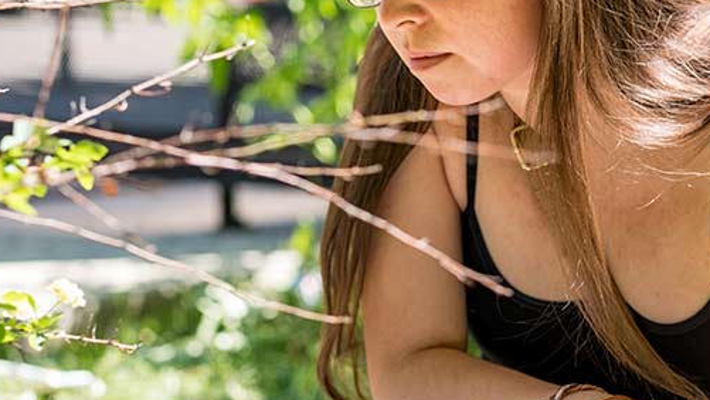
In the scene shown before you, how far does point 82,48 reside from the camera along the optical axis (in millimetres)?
6099

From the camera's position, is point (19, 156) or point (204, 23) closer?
point (19, 156)

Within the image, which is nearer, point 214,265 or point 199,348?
point 199,348

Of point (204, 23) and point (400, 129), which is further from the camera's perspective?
point (204, 23)

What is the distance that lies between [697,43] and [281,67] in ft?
9.15

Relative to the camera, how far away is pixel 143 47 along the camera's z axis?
611 centimetres

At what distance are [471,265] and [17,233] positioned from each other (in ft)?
16.0

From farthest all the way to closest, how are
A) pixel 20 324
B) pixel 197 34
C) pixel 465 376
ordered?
pixel 197 34 > pixel 465 376 > pixel 20 324

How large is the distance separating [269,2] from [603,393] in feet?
13.6

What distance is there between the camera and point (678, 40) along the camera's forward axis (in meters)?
1.71

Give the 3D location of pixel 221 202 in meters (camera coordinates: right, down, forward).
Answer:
(-0.57, 0.01, 6.50)

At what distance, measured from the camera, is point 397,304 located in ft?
6.10

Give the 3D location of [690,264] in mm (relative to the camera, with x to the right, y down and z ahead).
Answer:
(371, 71, 1697)

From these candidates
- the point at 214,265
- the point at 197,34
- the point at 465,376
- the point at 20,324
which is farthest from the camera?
the point at 214,265

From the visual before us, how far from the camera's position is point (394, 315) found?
1861 mm

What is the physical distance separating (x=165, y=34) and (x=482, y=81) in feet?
15.1

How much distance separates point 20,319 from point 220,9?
267cm

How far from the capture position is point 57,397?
154 inches

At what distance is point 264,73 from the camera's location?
578 cm

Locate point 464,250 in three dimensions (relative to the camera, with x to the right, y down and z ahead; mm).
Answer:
(137, 63, 1914)

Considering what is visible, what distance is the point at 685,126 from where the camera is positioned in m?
1.67

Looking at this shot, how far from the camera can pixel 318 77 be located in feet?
15.5

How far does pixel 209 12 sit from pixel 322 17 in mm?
470
